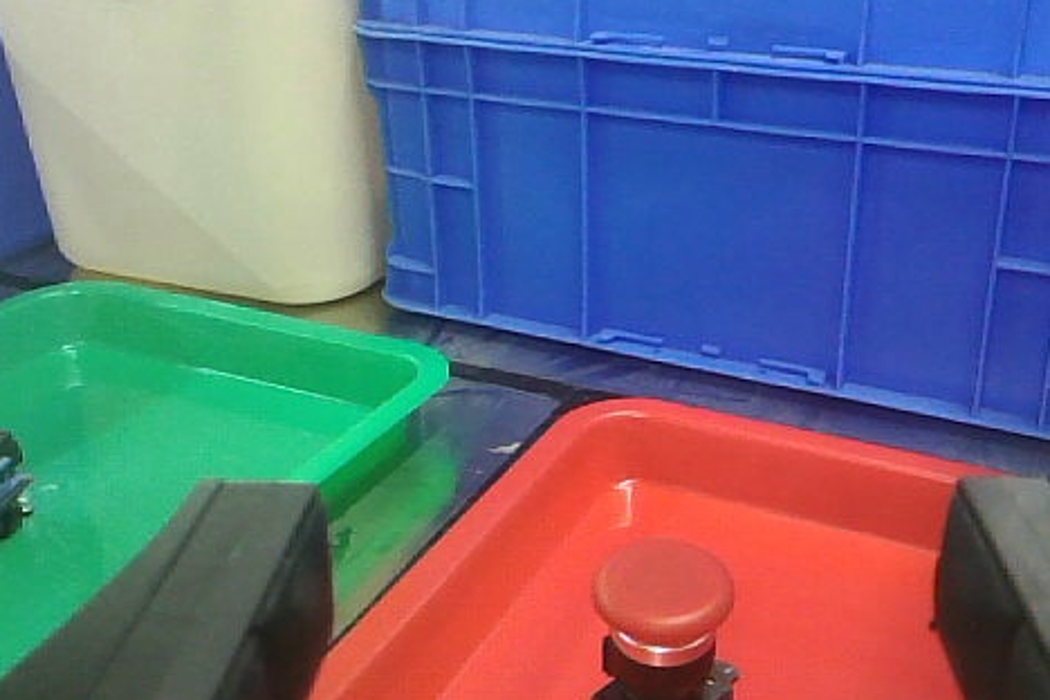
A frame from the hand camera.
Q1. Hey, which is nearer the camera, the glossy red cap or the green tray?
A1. The glossy red cap, by the look of it.

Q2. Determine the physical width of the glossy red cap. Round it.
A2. Around 4 cm across.

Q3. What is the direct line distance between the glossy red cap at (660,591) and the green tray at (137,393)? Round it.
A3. 37 cm or so.

